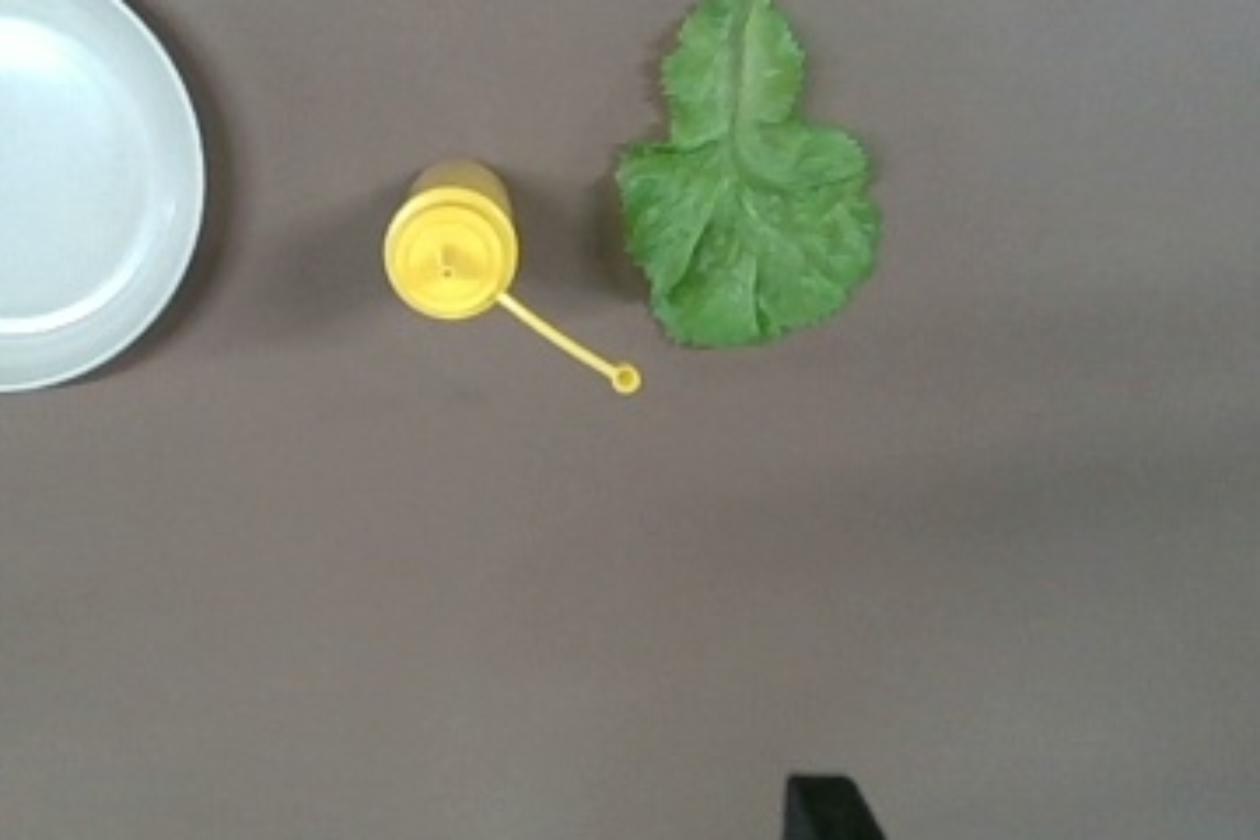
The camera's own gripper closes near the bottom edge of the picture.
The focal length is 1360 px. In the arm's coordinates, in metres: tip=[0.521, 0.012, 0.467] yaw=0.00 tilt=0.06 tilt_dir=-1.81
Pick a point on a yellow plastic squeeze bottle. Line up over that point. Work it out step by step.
Yellow plastic squeeze bottle: at (453, 239)
Where the gripper would land: (469, 264)
Error right in the image ≈ -0.002 m
Error up in the image ≈ 0.030 m
Image right, in the arm's axes = (cos(yaw), sin(yaw)) = (cos(0.00), sin(0.00)) = (1.000, 0.000)
Image up, in the arm's axes = (-sin(yaw), cos(yaw)) = (0.000, 1.000)
Move = error right × image right + error up × image up = -0.002 × (1.000, 0.000) + 0.030 × (0.000, 1.000) = (-0.002, 0.030) m
Goal = tip + move = (0.521, 0.012) + (-0.002, 0.030) = (0.519, 0.042) m
Length of the move = √((-0.002)² + 0.030²) = 0.030 m
Lined up before moving (within 0.02 m)? 0.030 ≥ 0.02, so no
